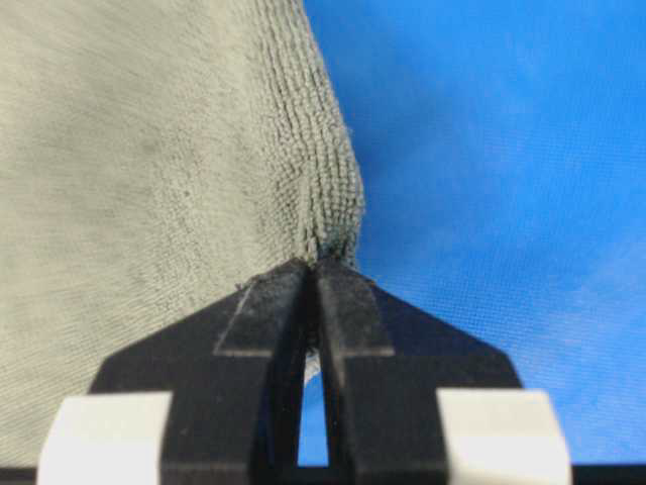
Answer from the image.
The distance between the lens and the towel at <152, 152> is 8.8 inches.
The camera sees the surface at <461, 96> at a depth of 8.7 inches.
distance from the towel at <152, 152> to the surface at <461, 96> is roughly 4.2 inches
The camera sees the surface at <93, 83> at a depth of 8.7 inches.
From the look of it, the surface at <476, 62> is 8.6 inches from the camera.
